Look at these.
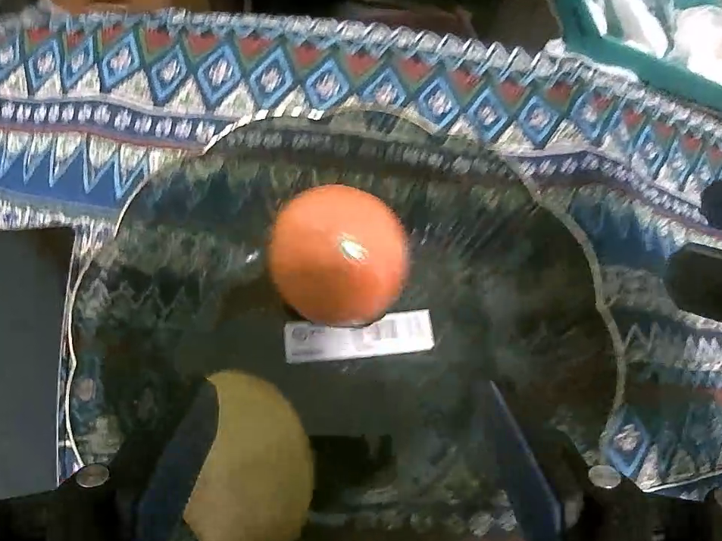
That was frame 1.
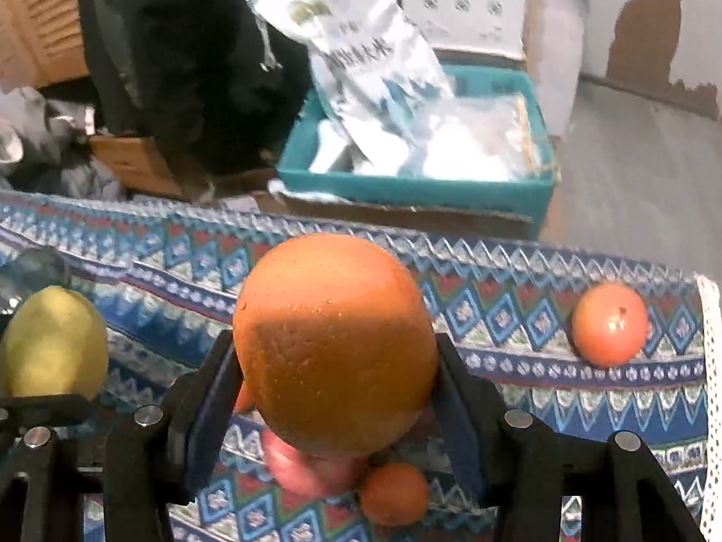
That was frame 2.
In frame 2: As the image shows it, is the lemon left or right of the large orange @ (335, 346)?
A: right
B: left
B
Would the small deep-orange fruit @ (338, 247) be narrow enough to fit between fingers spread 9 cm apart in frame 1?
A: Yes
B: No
A
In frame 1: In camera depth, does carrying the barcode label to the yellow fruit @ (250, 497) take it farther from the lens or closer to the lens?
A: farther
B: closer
B
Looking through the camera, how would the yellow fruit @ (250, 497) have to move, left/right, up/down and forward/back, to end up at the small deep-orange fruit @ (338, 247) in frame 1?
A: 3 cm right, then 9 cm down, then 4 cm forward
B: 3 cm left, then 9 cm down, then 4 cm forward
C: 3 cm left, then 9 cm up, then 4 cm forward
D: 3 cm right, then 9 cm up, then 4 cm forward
D
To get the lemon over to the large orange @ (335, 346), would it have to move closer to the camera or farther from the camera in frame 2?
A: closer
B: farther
A
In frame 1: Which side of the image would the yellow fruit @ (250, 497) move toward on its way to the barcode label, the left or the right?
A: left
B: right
B
